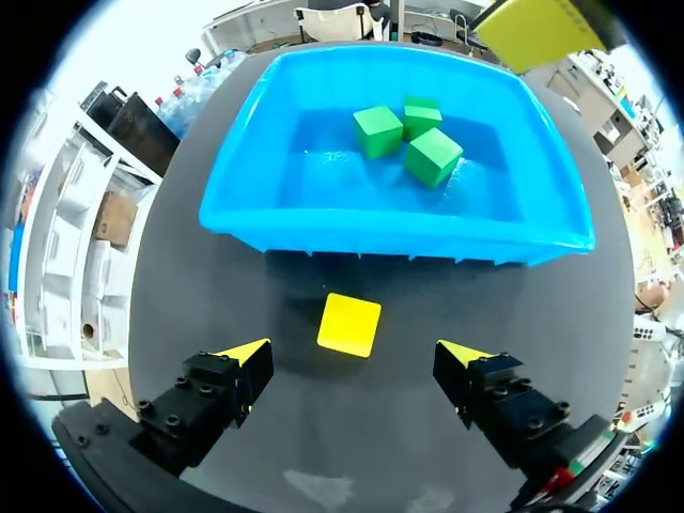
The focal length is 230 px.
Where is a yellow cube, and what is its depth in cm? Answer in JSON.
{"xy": [350, 317], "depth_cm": 12.1}
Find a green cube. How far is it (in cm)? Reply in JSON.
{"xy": [378, 128], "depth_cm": 14.2}
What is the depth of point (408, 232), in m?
0.085
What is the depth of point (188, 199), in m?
0.187
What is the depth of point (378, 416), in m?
0.133
